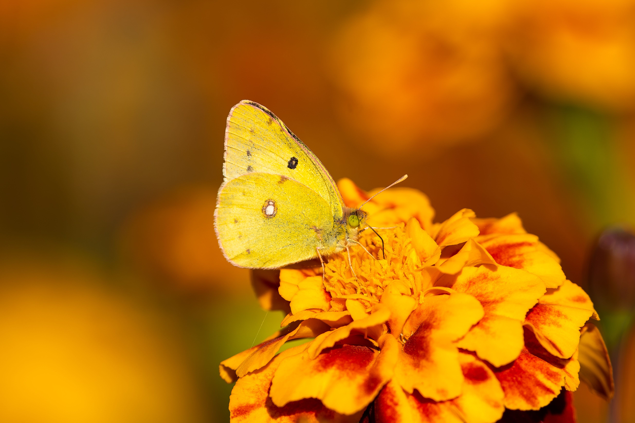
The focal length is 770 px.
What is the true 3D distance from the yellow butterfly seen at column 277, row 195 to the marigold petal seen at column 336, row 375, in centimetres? A straight line from the yellow butterfly seen at column 277, row 195 to the marigold petal seen at column 336, row 375 would be 4.3 cm long.
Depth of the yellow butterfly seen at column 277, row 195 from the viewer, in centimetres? Along the camera's viewing axis, the yellow butterfly seen at column 277, row 195 is 14.1 cm out.
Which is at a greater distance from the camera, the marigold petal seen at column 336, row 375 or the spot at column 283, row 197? Ranking the marigold petal seen at column 336, row 375 and the spot at column 283, row 197 by depth, the farther comes out as the spot at column 283, row 197.
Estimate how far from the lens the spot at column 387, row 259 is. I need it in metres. From where the picture was taken, the spot at column 387, row 259 is about 0.126 m away.
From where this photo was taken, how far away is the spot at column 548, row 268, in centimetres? Seen from the camera, the spot at column 548, row 268 lies at a depth of 11.9 cm.
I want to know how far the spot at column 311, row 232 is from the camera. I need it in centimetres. Along the camera's viewing axis, the spot at column 311, row 232 is 14.0 cm out.
